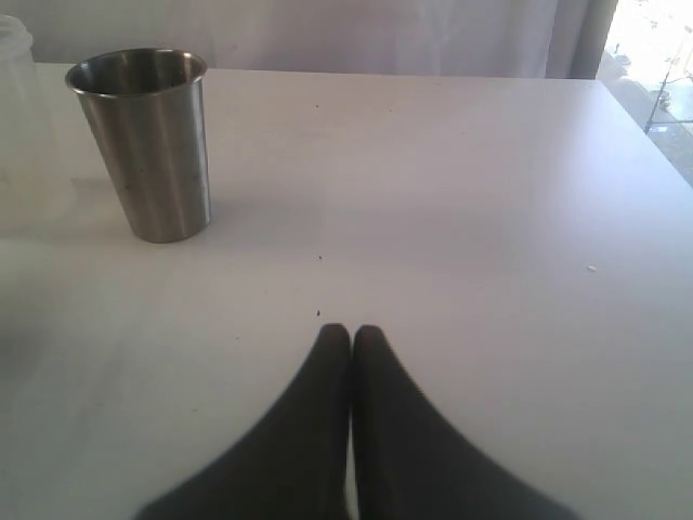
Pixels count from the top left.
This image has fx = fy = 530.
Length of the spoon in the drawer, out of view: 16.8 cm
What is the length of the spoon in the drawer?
16.8 cm

How far away does the steel tumbler near (146, 142) sit from the point where this was shot? No need to be exact.
The depth of the steel tumbler near (146, 142) is 35 cm.

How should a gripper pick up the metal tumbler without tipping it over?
Grip its sides and lift straight up

Measure the frosted plastic cup near (22, 130) to the steel tumbler near (146, 142), straight line. No need to be exact.
The real-world distance between the frosted plastic cup near (22, 130) and the steel tumbler near (146, 142) is approximately 12 cm.

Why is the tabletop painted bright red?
It isn't red; it's a pale, whitish colour.

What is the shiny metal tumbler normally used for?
Holding drinks

